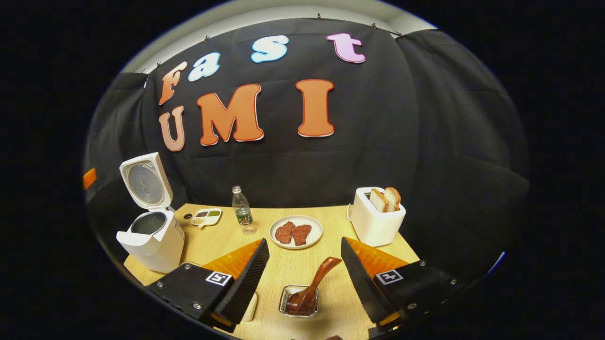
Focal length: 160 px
Does the wooden table located at (x=222, y=238) fall at a range of less than 100 centimeters from the camera?
A) No B) Yes

B) Yes

What depth does the camera see the surface at (x=324, y=158) at?
A) 117.0 centimeters B) 68.1 centimeters C) 200.8 centimeters

B) 68.1 centimeters

From this vantage point, how far off is the surface at (x=282, y=183)?
A) 39.4 centimeters B) 72.9 centimeters

B) 72.9 centimeters

What is the distance between the camera and the surface at (x=289, y=214)?
A) 123.8 centimeters B) 69.1 centimeters

B) 69.1 centimeters

